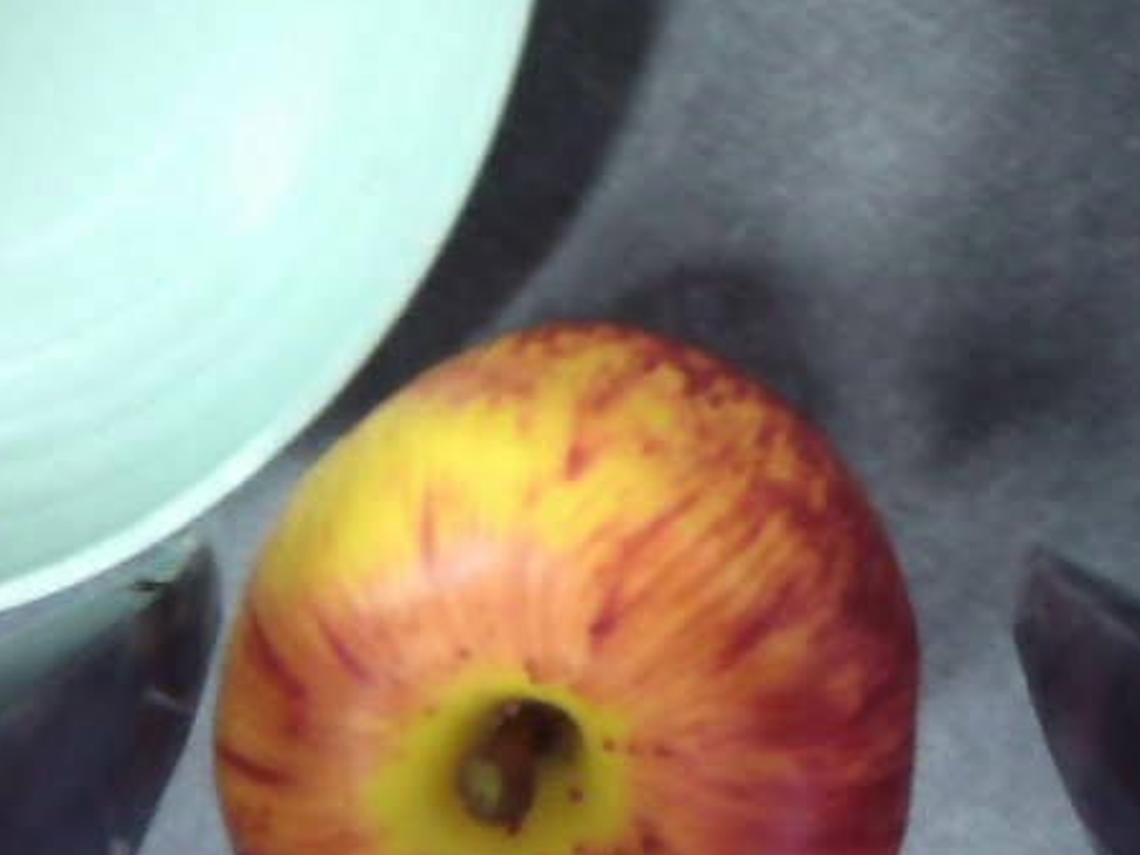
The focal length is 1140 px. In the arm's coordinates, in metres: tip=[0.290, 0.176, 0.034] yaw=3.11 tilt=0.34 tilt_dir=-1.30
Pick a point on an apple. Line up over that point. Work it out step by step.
Apple: pixel (566, 637)
Spot straight below the gripper: (622, 576)
Error right in the image ≈ -0.001 m
Error up in the image ≈ 0.004 m
Image right, in the arm's axes = (cos(yaw), sin(yaw)) = (cos(3.11), sin(3.11)) = (-1.000, 0.032)
Image up, in the arm's axes = (-sin(yaw), cos(yaw)) = (-0.032, -1.000)
Move = error right * image right + error up * image up = -0.001 * (-1.000, 0.032) + 0.004 * (-0.032, -1.000) = (0.001, -0.004) m
Target = tip + move = (0.290, 0.176) + (0.001, -0.004) = (0.291, 0.172) m
Length of the move = sqrt(0.001^2 + (-0.004)^2) = 0.004 m
Lined up to begin with (within 0.02 m)? 0.004 < 0.02, so yes
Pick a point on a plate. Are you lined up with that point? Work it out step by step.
Plate: pixel (92, 133)
Spot straight below the gripper: (622, 576)
Error right in the image ≈ -0.079 m
Error up in the image ≈ 0.054 m
Image right, in the arm's axes = (cos(yaw), sin(yaw)) = (cos(3.11), sin(3.11)) = (-1.000, 0.032)
Image up, in the arm's axes = (-sin(yaw), cos(yaw)) = (-0.032, -1.000)
Move = error right * image right + error up * image up = -0.079 * (-1.000, 0.032) + 0.054 * (-0.032, -1.000) = (0.077, -0.057) m
Target = tip + move = (0.290, 0.176) + (0.077, -0.057) = (0.367, 0.119) m
Length of the move = sqrt(0.077^2 + (-0.057)^2) = 0.096 m
Lined up (within 0.02 m)? 0.096 >= 0.02, so no
